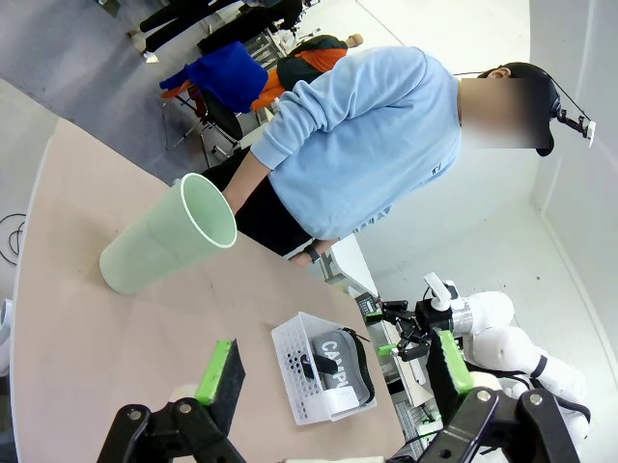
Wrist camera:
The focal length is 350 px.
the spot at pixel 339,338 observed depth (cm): 80
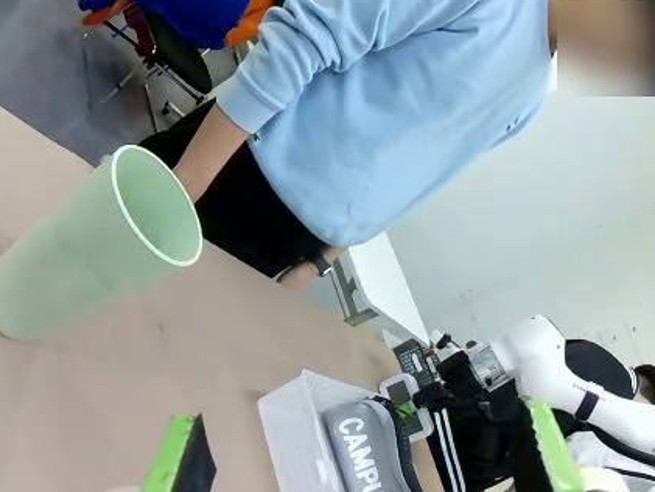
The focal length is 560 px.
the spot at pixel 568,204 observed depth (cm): 357
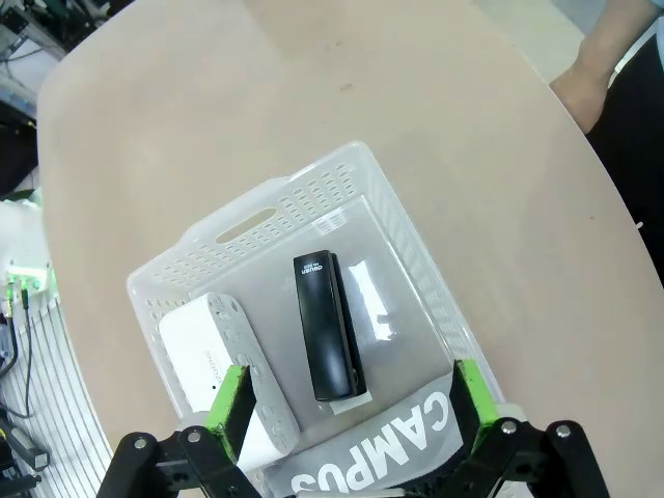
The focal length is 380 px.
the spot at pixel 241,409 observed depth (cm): 12
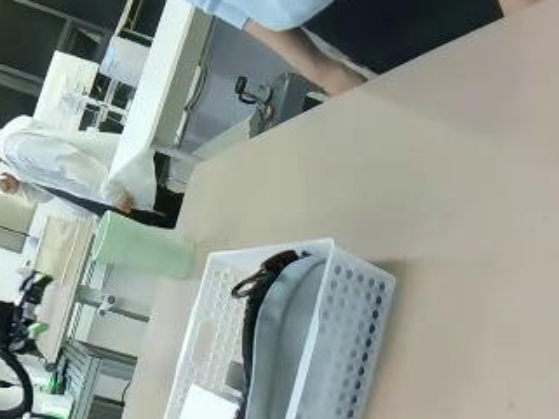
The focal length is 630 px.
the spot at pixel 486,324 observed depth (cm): 44
